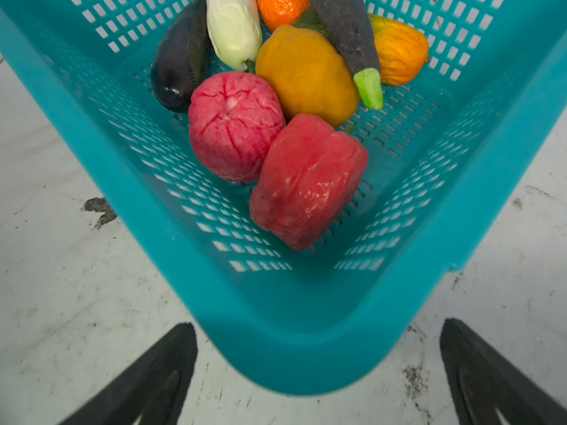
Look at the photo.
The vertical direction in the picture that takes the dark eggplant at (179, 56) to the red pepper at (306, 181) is down.
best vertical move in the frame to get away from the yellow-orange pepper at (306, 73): down
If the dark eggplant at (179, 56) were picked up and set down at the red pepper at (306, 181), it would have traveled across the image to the right.
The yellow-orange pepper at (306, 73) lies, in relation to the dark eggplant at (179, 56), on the right side of it in the image.
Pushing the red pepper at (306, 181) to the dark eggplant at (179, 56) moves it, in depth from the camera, farther
